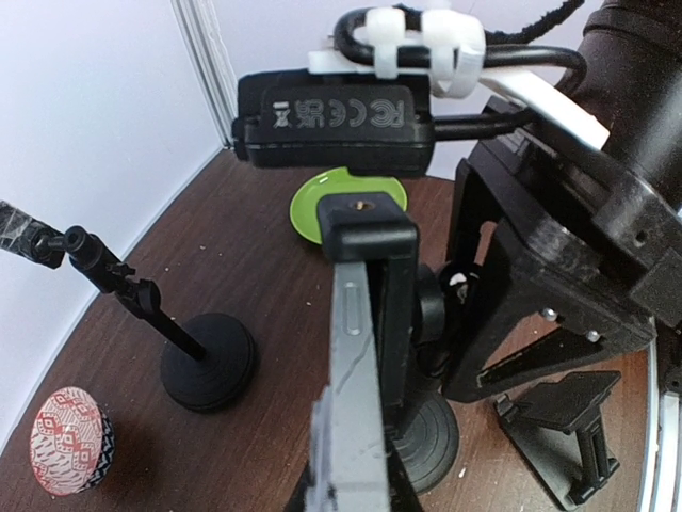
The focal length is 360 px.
Estimate the distance from the camera to the spot at pixel [621, 193]. I need it in centimetres. Number only.
5.3
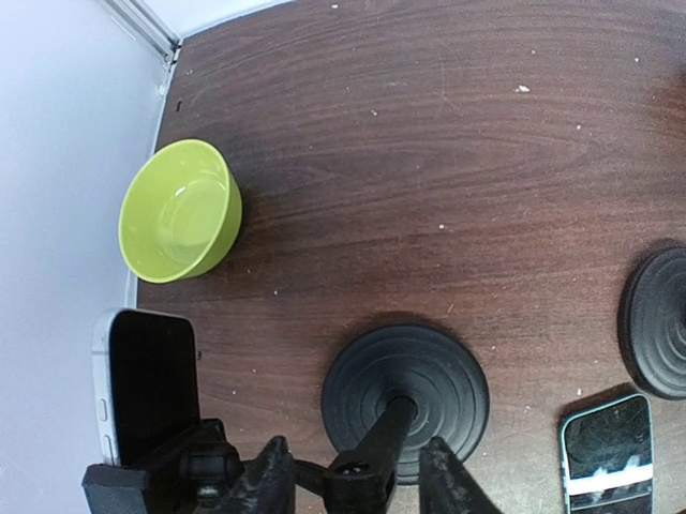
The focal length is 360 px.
Estimate the distance from the camera to the spot at pixel [143, 375]. I need it in centimetres. Number only.
11.0
